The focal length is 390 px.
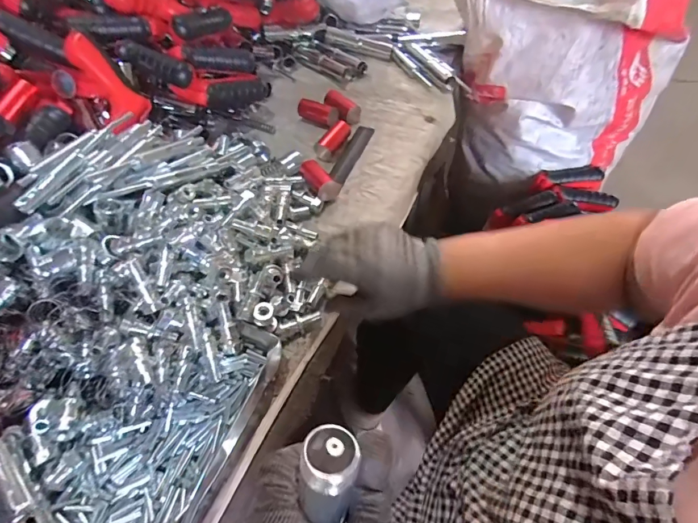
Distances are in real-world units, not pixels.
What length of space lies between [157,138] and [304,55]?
1.217 ft

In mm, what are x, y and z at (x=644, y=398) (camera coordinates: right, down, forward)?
(162, 75, 212)

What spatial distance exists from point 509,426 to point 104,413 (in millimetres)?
371

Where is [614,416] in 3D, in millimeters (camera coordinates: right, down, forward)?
(142, 83, 208)

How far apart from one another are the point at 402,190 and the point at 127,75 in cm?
40.4

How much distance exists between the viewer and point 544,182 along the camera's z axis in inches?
30.17

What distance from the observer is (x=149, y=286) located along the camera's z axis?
37.2cm

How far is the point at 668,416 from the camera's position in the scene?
0.189 meters

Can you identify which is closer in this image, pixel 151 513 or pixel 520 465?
pixel 520 465

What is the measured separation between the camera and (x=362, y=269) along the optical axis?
32.2cm

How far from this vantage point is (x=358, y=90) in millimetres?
681

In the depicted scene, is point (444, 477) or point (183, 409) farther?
point (444, 477)

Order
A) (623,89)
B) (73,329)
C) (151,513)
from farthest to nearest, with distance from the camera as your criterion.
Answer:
(623,89)
(73,329)
(151,513)

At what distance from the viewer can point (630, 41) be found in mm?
602

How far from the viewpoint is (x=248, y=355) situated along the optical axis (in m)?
0.391

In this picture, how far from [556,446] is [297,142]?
1.681ft

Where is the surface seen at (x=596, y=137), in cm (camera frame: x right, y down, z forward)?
(45.8, -22.9, 71.5)

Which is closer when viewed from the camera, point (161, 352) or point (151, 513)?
point (151, 513)

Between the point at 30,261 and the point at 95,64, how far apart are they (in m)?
0.272

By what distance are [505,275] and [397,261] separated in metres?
0.121

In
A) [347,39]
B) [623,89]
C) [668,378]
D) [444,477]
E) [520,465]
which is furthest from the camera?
[347,39]

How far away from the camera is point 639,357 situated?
0.237 meters

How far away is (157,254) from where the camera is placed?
0.403 m
